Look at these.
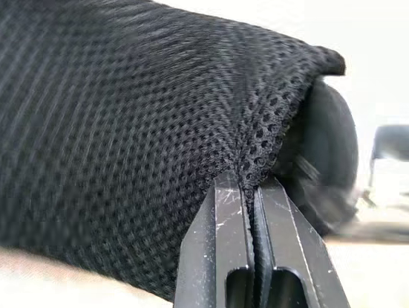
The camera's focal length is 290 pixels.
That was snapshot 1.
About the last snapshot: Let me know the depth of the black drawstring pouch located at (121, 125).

0.106 metres

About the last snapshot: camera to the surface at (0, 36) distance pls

0.105 metres

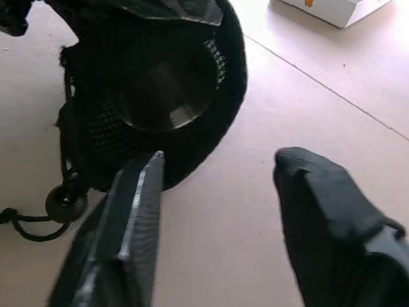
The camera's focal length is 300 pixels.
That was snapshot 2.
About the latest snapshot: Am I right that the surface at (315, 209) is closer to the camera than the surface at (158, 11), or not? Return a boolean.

true

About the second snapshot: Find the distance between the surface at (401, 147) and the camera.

0.218 metres

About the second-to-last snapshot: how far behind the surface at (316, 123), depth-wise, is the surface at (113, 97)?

0.027 metres

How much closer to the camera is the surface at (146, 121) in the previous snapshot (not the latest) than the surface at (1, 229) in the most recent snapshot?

0.023 metres

